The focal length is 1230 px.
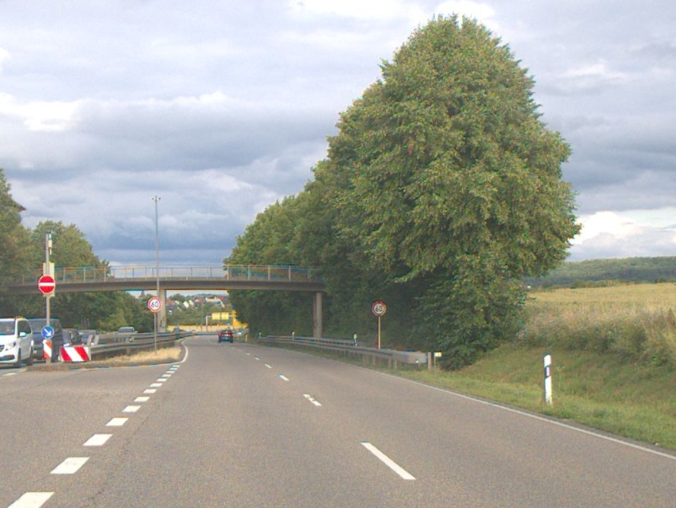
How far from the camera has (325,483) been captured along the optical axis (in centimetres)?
1208

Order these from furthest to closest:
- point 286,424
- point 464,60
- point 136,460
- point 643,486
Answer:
point 464,60 → point 286,424 → point 136,460 → point 643,486

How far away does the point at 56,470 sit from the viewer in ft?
42.2

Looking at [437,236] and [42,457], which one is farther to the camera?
[437,236]

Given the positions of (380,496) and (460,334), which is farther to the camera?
(460,334)

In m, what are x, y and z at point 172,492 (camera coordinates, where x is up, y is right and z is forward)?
(-2.09, -1.53, 11.23)

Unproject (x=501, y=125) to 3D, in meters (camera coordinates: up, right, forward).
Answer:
(5.27, 7.07, 54.60)

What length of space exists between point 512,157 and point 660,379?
809 inches

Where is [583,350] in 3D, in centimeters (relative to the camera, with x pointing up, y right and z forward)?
(-274, 725, 3708)

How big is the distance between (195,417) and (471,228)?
30587mm

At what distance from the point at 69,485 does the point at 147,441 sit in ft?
15.6

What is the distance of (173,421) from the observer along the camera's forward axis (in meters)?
19.7

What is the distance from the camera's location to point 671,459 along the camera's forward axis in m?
15.1

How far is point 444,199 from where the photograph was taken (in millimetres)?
46717

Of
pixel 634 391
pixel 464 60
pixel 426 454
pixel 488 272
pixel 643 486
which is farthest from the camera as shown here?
pixel 464 60

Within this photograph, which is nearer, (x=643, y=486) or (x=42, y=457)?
(x=643, y=486)

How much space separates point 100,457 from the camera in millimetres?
14278

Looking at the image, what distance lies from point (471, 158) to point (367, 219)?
5.24 m

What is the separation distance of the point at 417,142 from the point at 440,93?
2139 mm

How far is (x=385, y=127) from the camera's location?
1938 inches

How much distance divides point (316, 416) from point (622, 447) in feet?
20.8

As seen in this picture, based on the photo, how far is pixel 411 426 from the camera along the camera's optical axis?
1950cm

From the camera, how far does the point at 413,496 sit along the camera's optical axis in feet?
36.8
